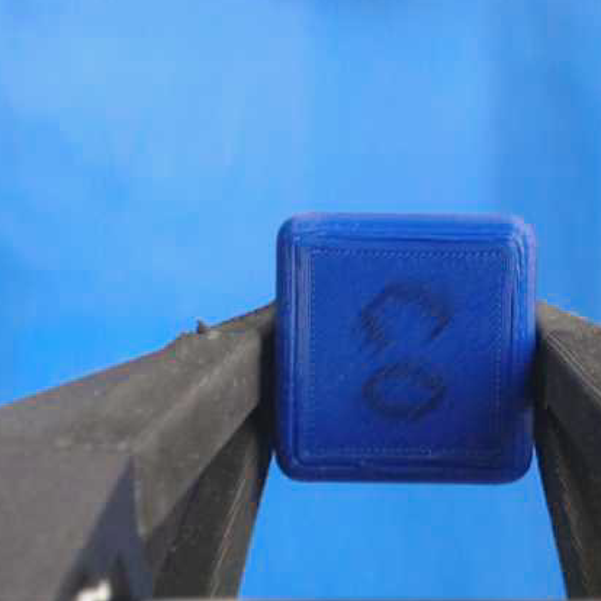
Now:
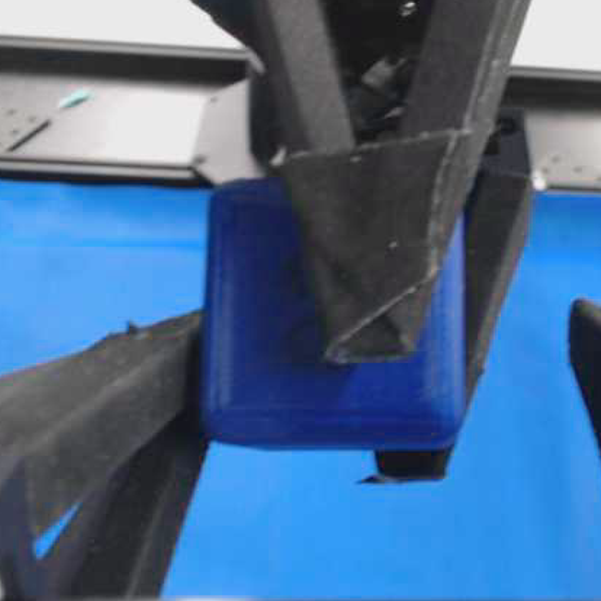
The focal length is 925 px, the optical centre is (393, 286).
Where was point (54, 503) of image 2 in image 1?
on the gripper
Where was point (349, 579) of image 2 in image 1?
hidden
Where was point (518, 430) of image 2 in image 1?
[554, 213]
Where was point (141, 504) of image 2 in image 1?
on the gripper
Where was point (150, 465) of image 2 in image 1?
on the gripper
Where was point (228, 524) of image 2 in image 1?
hidden
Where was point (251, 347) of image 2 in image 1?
moved
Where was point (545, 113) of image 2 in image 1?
out of view
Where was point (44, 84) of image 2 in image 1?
out of view
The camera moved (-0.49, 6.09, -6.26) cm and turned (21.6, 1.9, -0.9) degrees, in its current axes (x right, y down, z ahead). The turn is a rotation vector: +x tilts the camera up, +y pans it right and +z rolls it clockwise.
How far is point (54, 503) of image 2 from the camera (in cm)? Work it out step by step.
In image 1: it moves with the camera, so can't triangulate
Depth ≈ 9.6 cm
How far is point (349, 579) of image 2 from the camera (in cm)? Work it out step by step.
In image 1: hidden, so can't triangulate
Depth ≈ 45.3 cm
